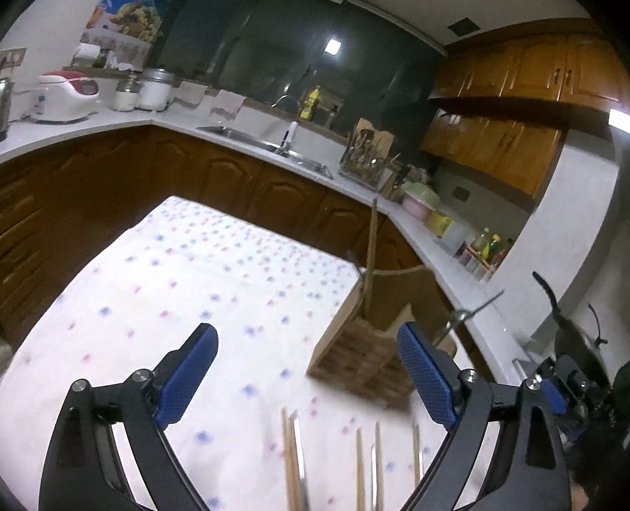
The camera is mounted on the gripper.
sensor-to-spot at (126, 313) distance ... 0.234 metres
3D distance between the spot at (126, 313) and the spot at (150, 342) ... 0.052 metres
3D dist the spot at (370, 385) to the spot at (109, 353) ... 0.318 metres
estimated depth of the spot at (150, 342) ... 0.227 metres
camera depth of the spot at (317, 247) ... 1.416 metres
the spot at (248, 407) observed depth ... 0.226 metres
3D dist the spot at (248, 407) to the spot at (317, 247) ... 1.211 metres
